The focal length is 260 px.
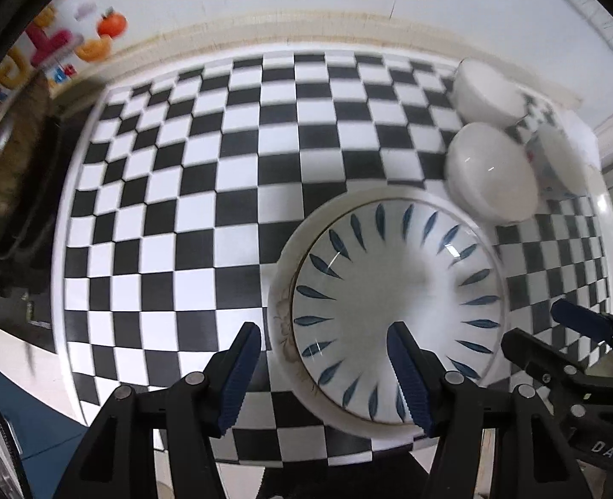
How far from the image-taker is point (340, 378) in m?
0.180

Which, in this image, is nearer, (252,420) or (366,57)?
(252,420)

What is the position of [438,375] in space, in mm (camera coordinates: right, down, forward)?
(43, 42, 71)

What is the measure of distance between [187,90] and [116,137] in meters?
0.121

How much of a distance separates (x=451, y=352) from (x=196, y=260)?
24.7 centimetres

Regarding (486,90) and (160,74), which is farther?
(160,74)

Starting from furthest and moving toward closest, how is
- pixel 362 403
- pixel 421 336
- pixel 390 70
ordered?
pixel 390 70 > pixel 421 336 > pixel 362 403

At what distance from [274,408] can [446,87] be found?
46.4cm

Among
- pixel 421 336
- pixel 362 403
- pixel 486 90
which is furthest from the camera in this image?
pixel 486 90

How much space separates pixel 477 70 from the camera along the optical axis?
23.8 cm

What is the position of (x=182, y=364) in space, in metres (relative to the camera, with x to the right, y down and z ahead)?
(-0.120, 0.108, 0.211)

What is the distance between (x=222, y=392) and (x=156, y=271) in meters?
0.204

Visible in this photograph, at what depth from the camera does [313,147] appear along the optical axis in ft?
0.862

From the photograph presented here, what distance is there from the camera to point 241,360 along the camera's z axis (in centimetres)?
9.1

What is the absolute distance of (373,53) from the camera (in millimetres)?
309

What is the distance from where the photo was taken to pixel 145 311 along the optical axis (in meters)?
0.222

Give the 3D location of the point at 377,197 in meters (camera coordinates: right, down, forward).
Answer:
(0.058, -0.043, 0.207)

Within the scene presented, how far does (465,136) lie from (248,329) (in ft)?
0.866

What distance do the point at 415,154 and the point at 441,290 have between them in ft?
0.510

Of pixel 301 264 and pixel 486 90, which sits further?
pixel 486 90

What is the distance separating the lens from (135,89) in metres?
0.299

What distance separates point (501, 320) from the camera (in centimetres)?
17.8

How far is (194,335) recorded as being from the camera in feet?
0.715
